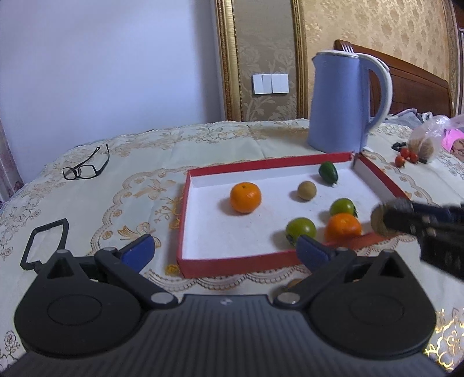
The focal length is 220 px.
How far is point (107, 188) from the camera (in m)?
0.398
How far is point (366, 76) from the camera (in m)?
0.351
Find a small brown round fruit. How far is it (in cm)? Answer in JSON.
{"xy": [377, 223], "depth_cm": 15.9}
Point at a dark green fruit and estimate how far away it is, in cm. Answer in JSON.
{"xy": [328, 172], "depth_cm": 33.1}
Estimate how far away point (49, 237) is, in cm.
26.9
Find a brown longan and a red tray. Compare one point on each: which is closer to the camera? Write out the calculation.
Brown longan: pixel (306, 190), depth ≈ 30.0 cm
Red tray: pixel (232, 262), depth ≈ 19.9 cm
Comparison: 19.9 < 30.0
Answer: red tray
